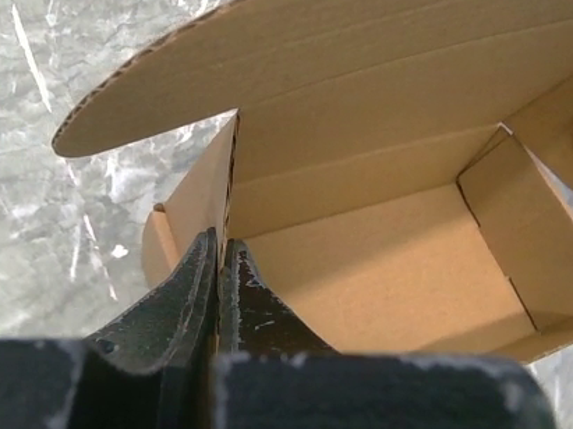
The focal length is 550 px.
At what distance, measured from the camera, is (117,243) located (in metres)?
0.23

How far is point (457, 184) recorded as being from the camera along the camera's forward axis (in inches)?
11.72

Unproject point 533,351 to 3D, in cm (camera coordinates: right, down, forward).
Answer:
(11.0, 6.1, 25.4)

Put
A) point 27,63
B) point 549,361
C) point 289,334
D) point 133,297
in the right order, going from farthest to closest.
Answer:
1. point 549,361
2. point 27,63
3. point 133,297
4. point 289,334

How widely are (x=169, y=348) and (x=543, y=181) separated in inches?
8.82

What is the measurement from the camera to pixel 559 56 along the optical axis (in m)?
0.19

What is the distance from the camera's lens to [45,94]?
24.6 cm

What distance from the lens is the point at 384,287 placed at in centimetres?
26.5

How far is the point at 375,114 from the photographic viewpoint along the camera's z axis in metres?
0.17

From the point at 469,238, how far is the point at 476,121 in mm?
79

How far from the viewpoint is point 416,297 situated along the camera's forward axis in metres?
0.27

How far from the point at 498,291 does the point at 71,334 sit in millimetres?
204

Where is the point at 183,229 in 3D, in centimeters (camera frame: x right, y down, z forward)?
(-3.6, 0.5, 19.0)

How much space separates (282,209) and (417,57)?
0.347 feet

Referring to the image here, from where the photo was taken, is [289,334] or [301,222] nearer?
[289,334]

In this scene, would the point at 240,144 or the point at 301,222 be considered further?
the point at 301,222

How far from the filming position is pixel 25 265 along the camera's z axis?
0.21 metres

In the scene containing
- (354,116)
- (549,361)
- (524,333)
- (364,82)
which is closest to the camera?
(364,82)

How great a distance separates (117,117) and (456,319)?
21.0cm

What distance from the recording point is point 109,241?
9.12 inches

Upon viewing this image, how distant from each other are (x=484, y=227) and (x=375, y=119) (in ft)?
0.45

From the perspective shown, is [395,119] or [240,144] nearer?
[240,144]

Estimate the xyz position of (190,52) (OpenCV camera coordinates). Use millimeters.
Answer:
(-18, -30, 99)
